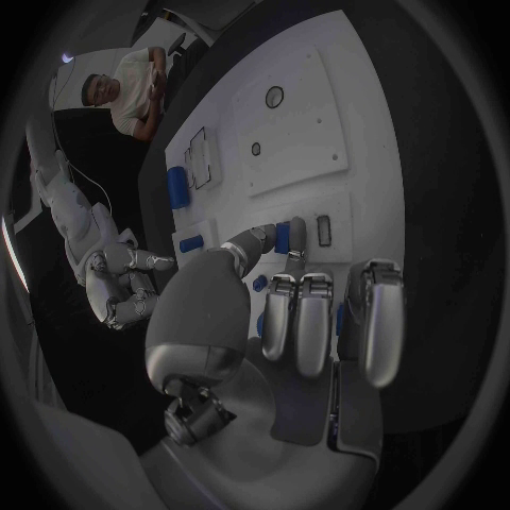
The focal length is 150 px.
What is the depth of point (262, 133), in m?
0.130
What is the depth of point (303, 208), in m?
0.126
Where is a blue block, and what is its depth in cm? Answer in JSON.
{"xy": [282, 228], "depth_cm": 12.8}
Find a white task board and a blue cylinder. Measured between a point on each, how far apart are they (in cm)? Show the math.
White task board: pixel (300, 138), depth ≈ 11.2 cm
Blue cylinder: pixel (175, 175), depth ≈ 20.7 cm
Gap in the image plane ≈ 17.5 cm
Depth gap = 20.7 - 11.2 = 9.5 cm
Straight-line distance = sqrt(gap in the image plane^2 + depth gap^2) = sqrt(17.5^2 + 9.5^2) = 19.9 cm
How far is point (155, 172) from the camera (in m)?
0.320
